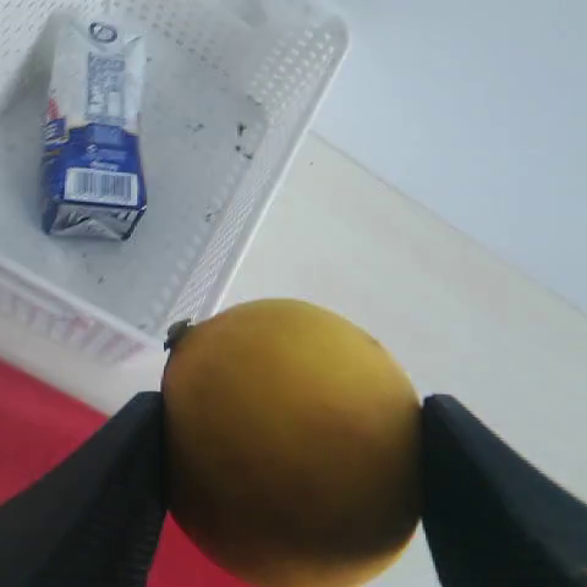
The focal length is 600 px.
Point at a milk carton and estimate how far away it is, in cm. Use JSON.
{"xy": [91, 129], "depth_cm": 29.1}
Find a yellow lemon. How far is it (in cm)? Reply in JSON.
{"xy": [291, 437], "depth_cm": 9.7}
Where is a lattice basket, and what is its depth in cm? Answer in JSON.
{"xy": [219, 184], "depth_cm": 36.7}
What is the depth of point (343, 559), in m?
0.066
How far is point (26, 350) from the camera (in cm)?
29.4
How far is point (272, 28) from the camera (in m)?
0.347
